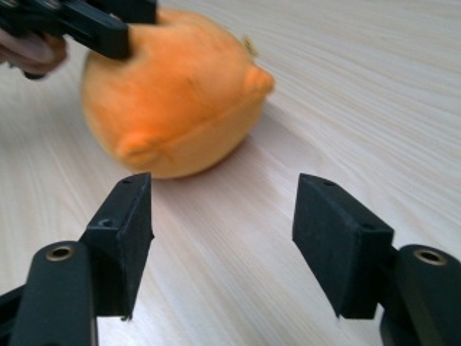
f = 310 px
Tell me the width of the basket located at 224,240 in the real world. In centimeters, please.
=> not in frame
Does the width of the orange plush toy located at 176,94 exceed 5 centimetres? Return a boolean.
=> true
